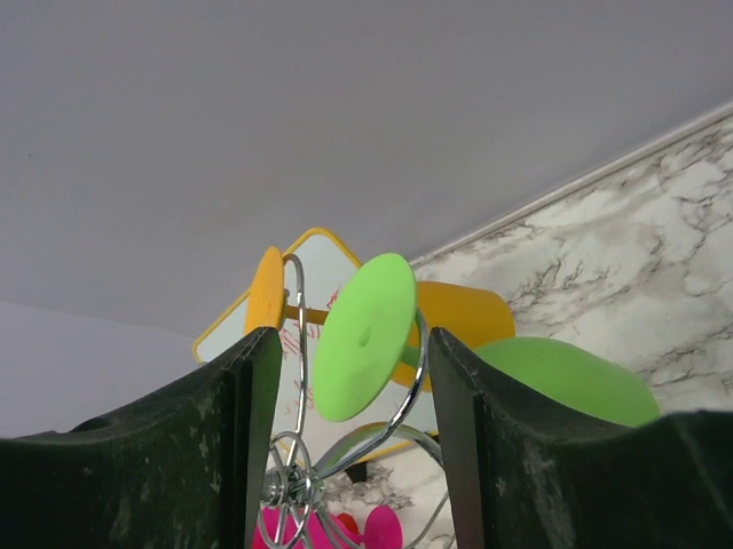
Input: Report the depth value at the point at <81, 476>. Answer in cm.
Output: 4.8
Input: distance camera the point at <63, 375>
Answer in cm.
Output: 87.6
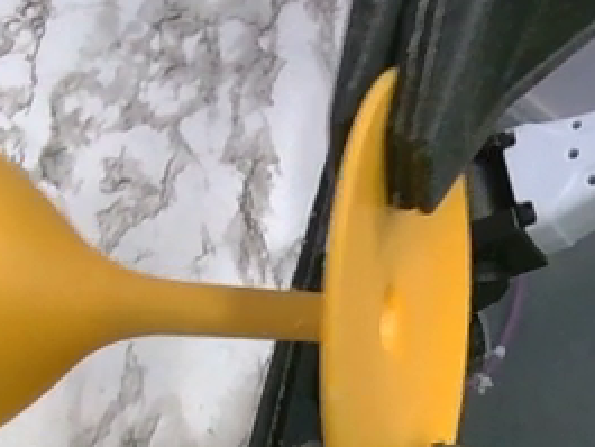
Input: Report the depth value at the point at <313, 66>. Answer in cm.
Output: 67.9
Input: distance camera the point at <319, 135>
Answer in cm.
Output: 64.7
